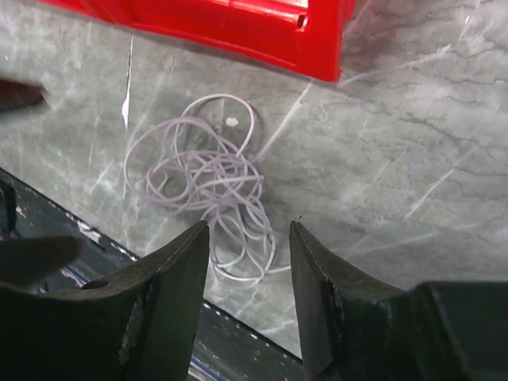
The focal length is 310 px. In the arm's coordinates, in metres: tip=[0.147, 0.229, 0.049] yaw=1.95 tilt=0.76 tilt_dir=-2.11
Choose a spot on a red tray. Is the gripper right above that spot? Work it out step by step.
Red tray: at (294, 35)
Where the gripper would land: (283, 204)
Offset right in the picture ≈ 0.024 m
Offset up in the picture ≈ 0.081 m
Picture right, in the arm's axes = (cos(yaw), sin(yaw)) = (cos(1.95), sin(1.95)) = (-0.370, 0.929)
Picture up, in the arm's axes = (-sin(yaw), cos(yaw)) = (-0.929, -0.370)
Move = offset right * picture right + offset up * picture up = 0.024 * (-0.370, 0.929) + 0.081 * (-0.929, -0.370) = (-0.084, -0.008) m
Goal = tip + move = (0.147, 0.229) + (-0.084, -0.008) = (0.063, 0.221) m
Length of the move = sqrt((-0.084)^2 + (-0.008)^2) = 0.084 m
Lined up (within 0.02 m)? 0.084 >= 0.02, so no
